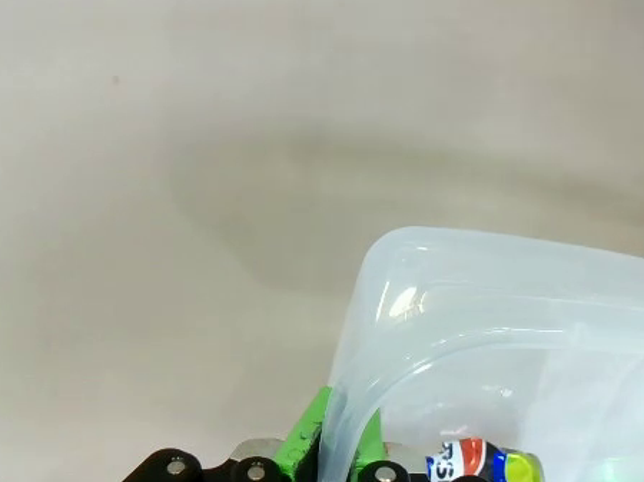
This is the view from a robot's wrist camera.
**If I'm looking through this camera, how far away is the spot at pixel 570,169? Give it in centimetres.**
It's 29.7 centimetres away.

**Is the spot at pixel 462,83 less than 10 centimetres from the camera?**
No

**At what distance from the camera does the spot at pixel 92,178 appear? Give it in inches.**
Its depth is about 10.6 inches.

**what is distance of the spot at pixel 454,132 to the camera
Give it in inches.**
I'd estimate 11.2 inches.

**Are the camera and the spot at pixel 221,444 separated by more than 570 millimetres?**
No

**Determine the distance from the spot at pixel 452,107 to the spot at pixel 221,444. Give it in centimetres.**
About 27.8 centimetres, straight-line.

